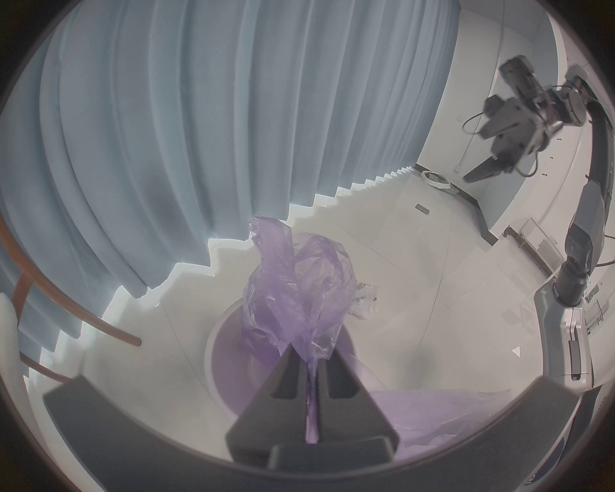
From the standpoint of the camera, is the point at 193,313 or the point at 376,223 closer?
the point at 193,313

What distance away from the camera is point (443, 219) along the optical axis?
1.075m

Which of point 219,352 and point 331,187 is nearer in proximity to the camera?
point 219,352

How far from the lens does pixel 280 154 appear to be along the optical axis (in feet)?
1.701

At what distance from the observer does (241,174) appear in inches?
17.85

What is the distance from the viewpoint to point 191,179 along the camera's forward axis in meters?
0.401

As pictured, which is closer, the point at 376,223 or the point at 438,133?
the point at 376,223

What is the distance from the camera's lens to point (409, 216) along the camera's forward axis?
998mm

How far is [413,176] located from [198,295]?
2176mm

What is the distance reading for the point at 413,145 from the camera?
55.40 inches

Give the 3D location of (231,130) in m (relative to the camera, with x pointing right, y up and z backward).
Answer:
(-0.188, 0.288, -0.344)

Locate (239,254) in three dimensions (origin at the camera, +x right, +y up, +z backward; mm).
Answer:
(-255, -33, -600)

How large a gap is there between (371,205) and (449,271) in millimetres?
594

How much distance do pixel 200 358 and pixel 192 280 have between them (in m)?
0.258

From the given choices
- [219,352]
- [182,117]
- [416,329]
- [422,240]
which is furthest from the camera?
[422,240]

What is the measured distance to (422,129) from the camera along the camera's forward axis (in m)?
1.311

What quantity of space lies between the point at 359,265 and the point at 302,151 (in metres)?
0.511

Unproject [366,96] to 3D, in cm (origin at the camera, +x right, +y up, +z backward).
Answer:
(28.5, 72.6, -61.8)

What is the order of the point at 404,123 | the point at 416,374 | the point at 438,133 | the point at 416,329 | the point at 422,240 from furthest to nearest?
the point at 438,133 → the point at 404,123 → the point at 422,240 → the point at 416,329 → the point at 416,374

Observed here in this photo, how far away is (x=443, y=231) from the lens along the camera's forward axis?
0.952m

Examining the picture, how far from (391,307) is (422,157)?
2.240m

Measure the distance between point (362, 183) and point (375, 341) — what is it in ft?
3.441

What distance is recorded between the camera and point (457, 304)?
0.566 metres
